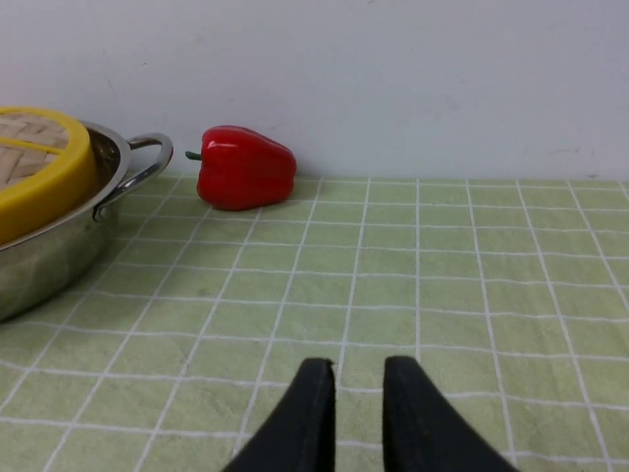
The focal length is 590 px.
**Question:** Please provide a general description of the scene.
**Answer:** The photo shows a green tiled surface with pale grout lines in front of a plain light wall. A red bell pepper lies near the wall, and to its left is a partly visible metal pan containing a yellow object that resembles a pie. Two dark gripper fingers extend into view at the bottom.

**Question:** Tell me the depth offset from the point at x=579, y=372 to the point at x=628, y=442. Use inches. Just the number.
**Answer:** -1.7

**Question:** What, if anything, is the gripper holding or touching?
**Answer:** Nothing; the gripper appears empty.

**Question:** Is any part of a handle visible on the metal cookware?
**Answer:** Yes, a metal loop handle is visible on its right side.

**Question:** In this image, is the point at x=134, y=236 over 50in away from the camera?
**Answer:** No

